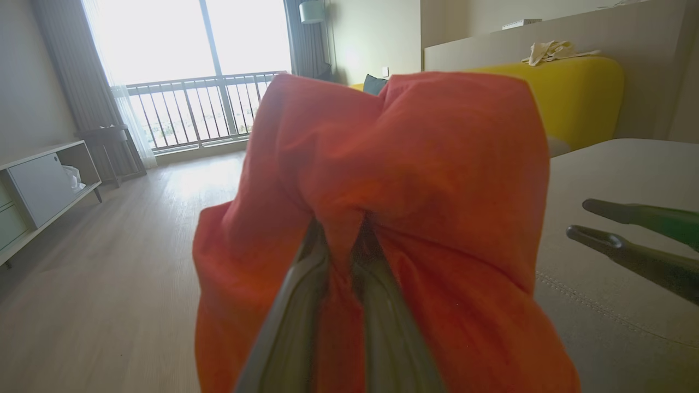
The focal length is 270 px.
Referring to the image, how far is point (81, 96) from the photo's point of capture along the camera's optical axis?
7.510 ft

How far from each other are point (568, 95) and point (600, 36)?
1.006 ft

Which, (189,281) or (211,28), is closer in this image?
(189,281)

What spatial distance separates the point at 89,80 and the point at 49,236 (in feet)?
5.27

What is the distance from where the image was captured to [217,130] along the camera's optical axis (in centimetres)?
315.0

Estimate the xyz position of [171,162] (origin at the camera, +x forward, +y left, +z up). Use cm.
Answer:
(288.6, 191.8, 27.6)

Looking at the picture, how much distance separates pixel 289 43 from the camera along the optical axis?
316.8 centimetres

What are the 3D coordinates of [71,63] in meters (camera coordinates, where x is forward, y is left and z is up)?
(2.202, 2.420, 1.103)

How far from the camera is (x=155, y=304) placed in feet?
2.93

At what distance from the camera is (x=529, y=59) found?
46.49 inches

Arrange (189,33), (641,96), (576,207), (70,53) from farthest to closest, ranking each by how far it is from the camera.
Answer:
(189,33)
(70,53)
(641,96)
(576,207)

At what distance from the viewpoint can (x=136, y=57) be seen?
8.588 ft

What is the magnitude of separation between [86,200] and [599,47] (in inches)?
129.61

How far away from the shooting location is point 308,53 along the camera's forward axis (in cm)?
325.6

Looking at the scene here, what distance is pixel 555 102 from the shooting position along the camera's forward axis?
106.7 cm

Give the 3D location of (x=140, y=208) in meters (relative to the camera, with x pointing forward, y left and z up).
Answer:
(1.755, 1.381, -0.134)

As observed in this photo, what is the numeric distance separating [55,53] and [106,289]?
8.179ft

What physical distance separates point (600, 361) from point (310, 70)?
352.1 centimetres

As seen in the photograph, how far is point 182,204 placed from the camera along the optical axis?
1733 millimetres

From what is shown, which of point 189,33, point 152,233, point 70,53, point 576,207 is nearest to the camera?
point 576,207

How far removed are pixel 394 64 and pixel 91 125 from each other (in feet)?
9.19

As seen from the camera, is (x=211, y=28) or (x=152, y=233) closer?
(x=152, y=233)

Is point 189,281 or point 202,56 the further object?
point 202,56
